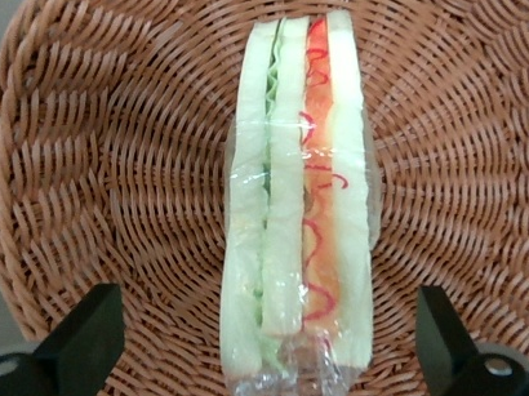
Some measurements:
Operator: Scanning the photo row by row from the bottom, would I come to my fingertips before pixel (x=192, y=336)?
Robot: no
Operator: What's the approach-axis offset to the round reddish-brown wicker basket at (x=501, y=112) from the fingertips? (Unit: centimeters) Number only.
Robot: 10.0
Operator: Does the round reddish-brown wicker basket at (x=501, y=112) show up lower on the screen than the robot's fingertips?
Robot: no
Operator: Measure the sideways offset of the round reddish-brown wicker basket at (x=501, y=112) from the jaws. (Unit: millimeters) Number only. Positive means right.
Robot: 110
